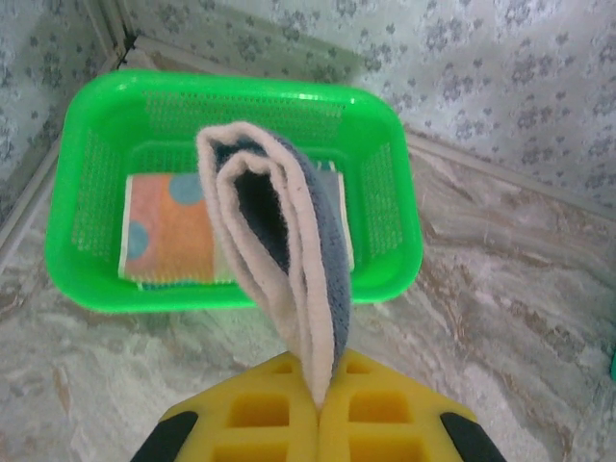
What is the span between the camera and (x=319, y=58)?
0.520 metres

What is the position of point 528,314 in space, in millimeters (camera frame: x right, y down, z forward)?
(304, 116, 527)

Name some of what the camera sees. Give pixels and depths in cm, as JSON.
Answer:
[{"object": "folded slate-blue towel", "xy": [288, 251], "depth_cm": 7.7}, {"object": "dotted towel", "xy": [167, 225], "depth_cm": 42.6}, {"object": "green basket", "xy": [192, 88], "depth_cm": 43.0}]

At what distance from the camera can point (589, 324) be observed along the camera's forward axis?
540mm

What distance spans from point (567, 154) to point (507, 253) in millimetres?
175

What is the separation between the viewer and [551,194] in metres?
0.606

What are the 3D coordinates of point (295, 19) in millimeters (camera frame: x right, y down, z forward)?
(-22, -268, 474)

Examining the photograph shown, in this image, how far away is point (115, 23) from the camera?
0.531 metres

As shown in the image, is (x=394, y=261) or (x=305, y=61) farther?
(x=305, y=61)

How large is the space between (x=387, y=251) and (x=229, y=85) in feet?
0.882

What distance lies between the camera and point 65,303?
1.374ft

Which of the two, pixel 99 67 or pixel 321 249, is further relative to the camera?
pixel 99 67

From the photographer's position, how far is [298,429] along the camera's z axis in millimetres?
59

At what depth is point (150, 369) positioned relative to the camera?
0.414 metres

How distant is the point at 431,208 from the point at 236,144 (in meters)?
0.508

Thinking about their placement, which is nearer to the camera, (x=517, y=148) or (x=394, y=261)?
(x=394, y=261)

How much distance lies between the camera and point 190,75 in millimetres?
428

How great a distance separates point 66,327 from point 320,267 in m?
0.447
